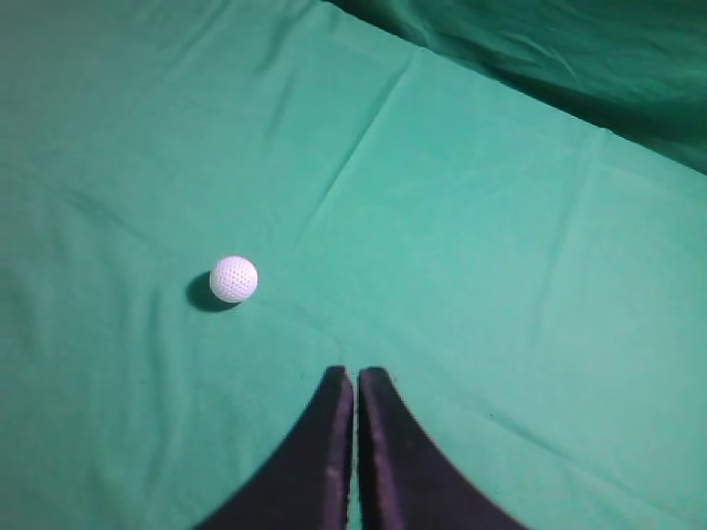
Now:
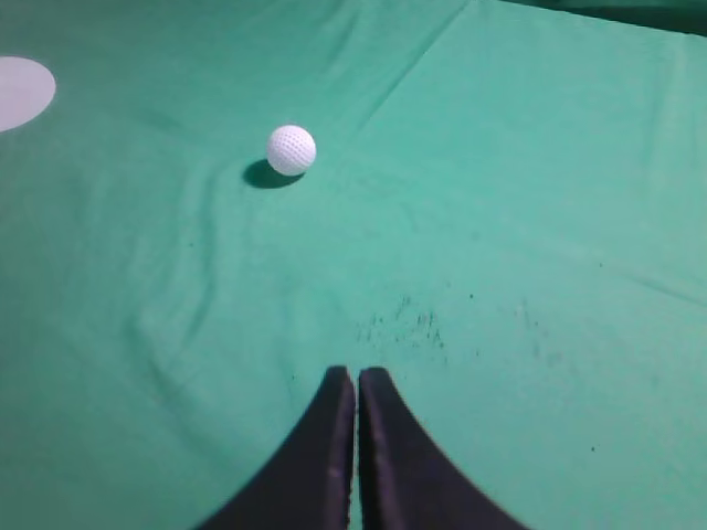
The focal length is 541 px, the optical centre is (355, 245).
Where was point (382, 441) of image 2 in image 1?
on the gripper
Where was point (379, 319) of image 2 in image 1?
hidden
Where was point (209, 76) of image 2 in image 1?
[142, 147]
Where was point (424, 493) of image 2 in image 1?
on the gripper
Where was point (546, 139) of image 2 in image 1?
[465, 258]
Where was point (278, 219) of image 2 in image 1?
[223, 350]
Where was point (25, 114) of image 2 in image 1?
out of view
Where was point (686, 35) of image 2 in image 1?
[602, 130]
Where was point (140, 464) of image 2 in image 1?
out of view
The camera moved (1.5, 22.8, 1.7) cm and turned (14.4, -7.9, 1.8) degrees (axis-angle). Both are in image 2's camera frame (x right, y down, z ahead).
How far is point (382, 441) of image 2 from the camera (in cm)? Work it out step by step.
Same point in image 1: it moves with the camera, so can't triangulate
Estimated depth ≈ 8.5 cm
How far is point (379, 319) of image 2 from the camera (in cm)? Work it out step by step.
Same point in image 1: hidden, so can't triangulate
Estimated depth ≈ 35.7 cm
